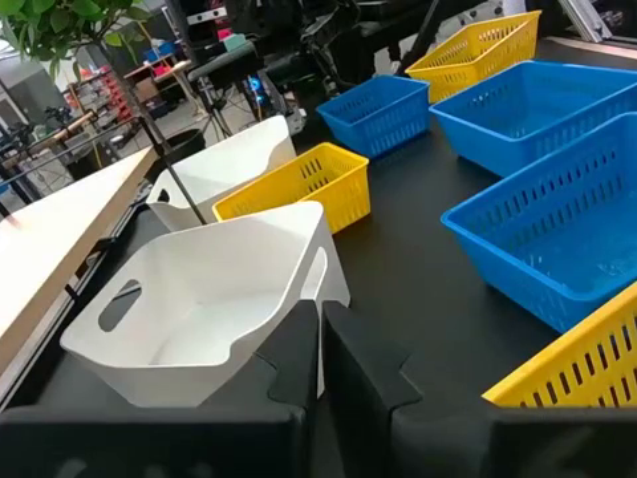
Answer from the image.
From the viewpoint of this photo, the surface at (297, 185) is 56 centimetres away.
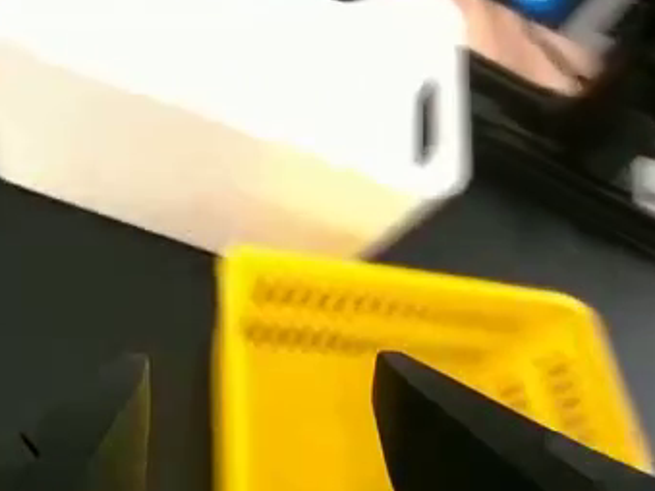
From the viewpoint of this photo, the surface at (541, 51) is 49 centimetres away.
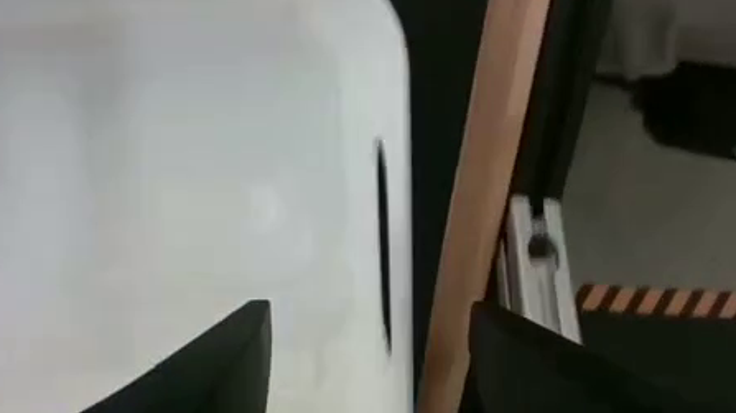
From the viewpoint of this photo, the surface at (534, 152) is 20 centimetres away.
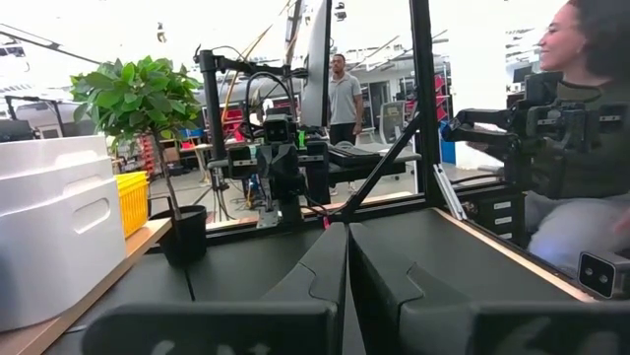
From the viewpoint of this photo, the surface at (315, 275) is 7 centimetres away.
